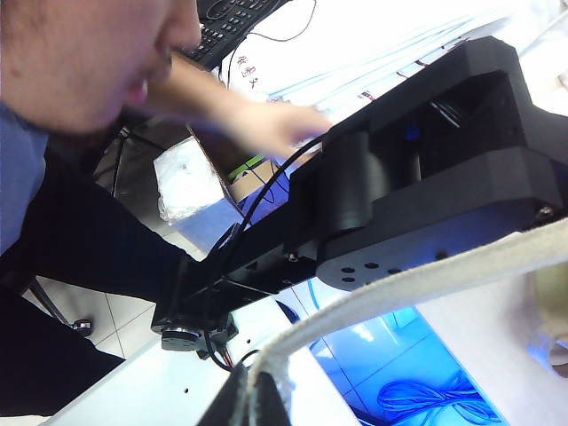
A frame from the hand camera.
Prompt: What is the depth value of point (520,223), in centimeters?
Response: Around 14.5 centimeters.

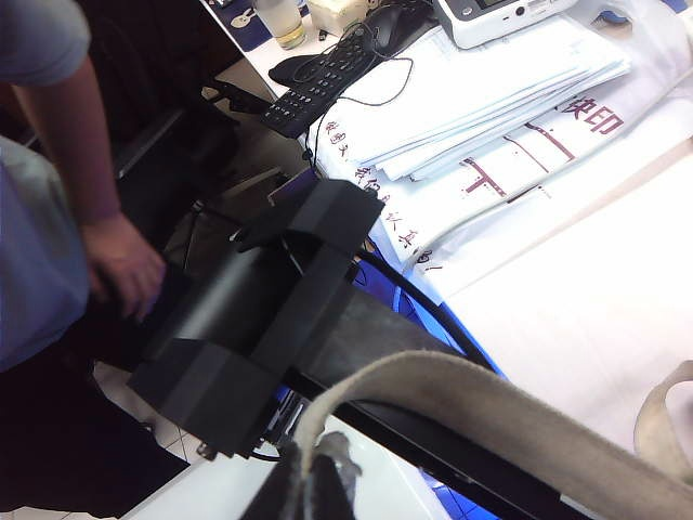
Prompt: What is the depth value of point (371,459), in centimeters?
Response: Around 50.4 centimeters.

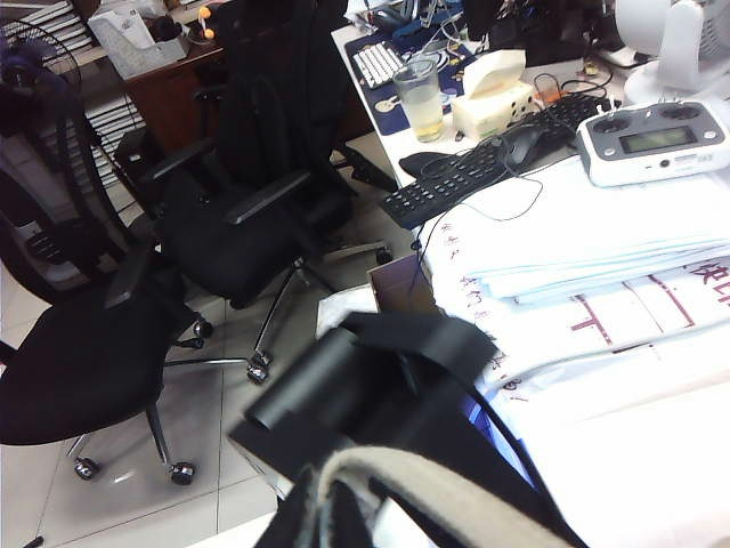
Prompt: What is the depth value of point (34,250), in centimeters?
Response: Around 159.2 centimeters.

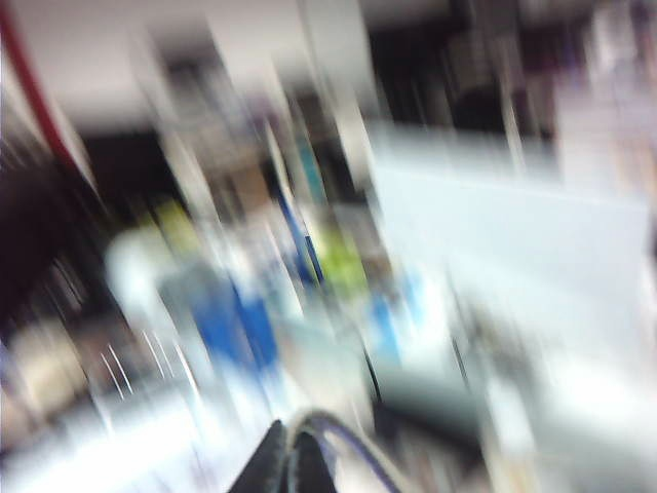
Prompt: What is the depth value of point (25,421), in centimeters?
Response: Around 97.9 centimeters.

